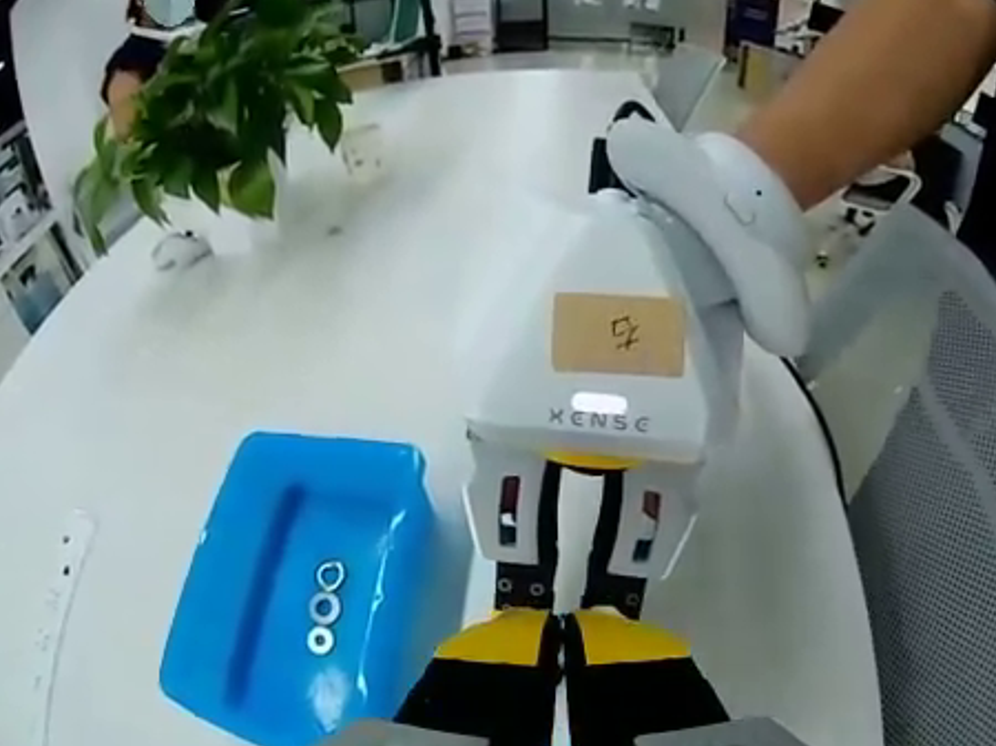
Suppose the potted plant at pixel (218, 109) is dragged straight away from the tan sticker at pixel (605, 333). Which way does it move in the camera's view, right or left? left
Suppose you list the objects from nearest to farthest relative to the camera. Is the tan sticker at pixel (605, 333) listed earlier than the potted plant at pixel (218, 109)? yes
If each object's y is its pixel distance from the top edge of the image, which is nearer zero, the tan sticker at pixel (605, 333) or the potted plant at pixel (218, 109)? the potted plant
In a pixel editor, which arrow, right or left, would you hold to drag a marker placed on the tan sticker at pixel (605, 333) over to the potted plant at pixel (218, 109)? left
